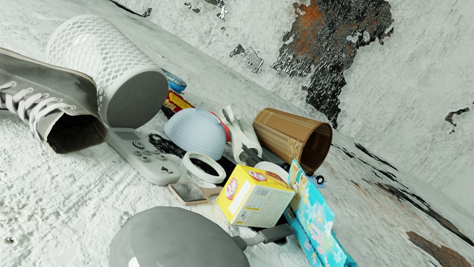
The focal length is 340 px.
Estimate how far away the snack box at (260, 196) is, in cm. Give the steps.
Opposite edges: (271, 171), (238, 225)
Real size across the view ≈ 11.0 cm
Size in pixels = √((271 − 238)² + (225 − 171)²) = 63 px
Distance = focal length × real size / size in pixels = 340 × 11.0 / 63 = 59.4 cm
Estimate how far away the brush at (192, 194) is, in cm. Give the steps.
Opposite edges: (168, 187), (222, 187)
Real size across the view ≈ 9.4 cm
Size in pixels = 222 − 168 = 54 px
Distance = focal length × real size / size in pixels = 340 × 9.4 / 54 = 59.2 cm
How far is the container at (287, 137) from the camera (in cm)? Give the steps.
Opposite edges: (257, 114), (326, 155)
Real size across the view ≈ 20.2 cm
Size in pixels = √((326 − 257)² + (155 − 114)²) = 80 px
Distance = focal length × real size / size in pixels = 340 × 20.2 / 80 = 85.8 cm
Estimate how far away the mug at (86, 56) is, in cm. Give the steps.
Opposite edges: (93, 34), (93, 79)
Real size across the view ≈ 10.5 cm
Size in pixels = 79 − 34 = 45 px
Distance = focal length × real size / size in pixels = 340 × 10.5 / 45 = 79.3 cm
